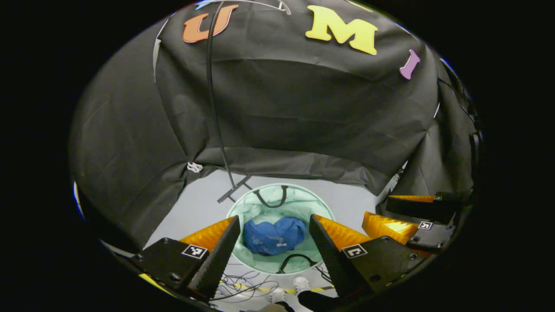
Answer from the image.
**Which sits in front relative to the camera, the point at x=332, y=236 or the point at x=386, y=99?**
the point at x=332, y=236

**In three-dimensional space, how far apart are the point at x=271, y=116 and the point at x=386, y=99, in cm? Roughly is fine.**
60 centimeters

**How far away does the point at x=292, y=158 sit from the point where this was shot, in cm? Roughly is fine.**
83 centimeters

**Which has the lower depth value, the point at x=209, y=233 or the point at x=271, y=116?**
the point at x=209, y=233

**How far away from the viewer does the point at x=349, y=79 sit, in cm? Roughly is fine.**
43 centimeters

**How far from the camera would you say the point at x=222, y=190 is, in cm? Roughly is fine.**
81 centimeters

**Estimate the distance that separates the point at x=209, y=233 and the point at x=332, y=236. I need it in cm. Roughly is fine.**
11 centimeters

